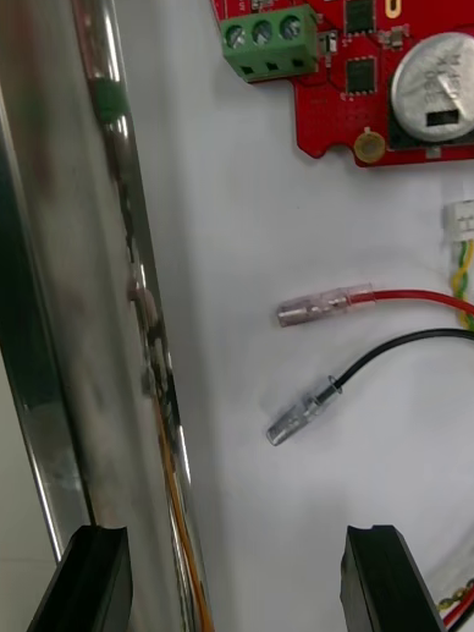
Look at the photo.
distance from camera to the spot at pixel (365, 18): 9 cm
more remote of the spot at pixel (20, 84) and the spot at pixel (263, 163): the spot at pixel (263, 163)
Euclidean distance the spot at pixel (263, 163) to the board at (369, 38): 3 cm
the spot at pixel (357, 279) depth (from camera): 11 cm
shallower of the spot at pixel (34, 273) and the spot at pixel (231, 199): the spot at pixel (34, 273)
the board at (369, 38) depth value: 9 cm
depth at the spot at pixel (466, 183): 10 cm
